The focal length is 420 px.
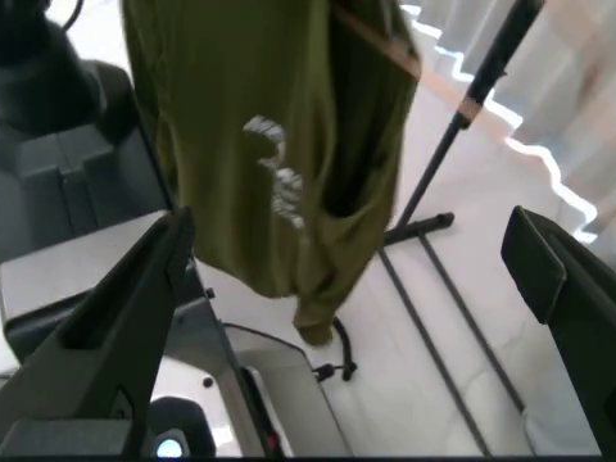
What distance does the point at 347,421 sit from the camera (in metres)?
0.975

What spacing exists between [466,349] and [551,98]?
2.939ft

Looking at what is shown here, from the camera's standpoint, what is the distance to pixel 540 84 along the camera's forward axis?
55.68 inches

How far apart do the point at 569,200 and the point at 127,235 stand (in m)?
1.486

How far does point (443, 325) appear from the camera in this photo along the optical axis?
3.678ft

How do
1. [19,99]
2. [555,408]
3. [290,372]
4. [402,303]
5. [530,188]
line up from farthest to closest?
1. [530,188]
2. [402,303]
3. [290,372]
4. [555,408]
5. [19,99]

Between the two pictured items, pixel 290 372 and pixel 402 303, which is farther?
pixel 402 303

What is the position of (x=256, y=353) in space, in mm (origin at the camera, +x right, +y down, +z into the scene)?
(-96, 230, 783)

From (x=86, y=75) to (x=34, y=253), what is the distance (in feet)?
0.576

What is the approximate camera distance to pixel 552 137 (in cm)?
145.5

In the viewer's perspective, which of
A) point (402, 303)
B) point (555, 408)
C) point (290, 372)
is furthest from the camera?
point (402, 303)

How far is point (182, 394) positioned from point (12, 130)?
0.289 m

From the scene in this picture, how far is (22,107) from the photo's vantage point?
36.3 centimetres

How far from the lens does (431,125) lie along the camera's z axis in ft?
4.958

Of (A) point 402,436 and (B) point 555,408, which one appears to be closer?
(B) point 555,408

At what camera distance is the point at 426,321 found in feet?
3.675

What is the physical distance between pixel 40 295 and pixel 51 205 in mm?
84

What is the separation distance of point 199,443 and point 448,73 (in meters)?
1.717

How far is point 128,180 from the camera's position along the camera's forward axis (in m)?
0.385

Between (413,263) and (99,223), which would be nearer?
(99,223)

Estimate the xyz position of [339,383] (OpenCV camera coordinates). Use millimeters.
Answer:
(79, 375, 1020)

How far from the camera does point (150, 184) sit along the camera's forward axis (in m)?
0.385

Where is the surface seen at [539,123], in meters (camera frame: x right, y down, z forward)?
(0.825, -0.382, 1.438)
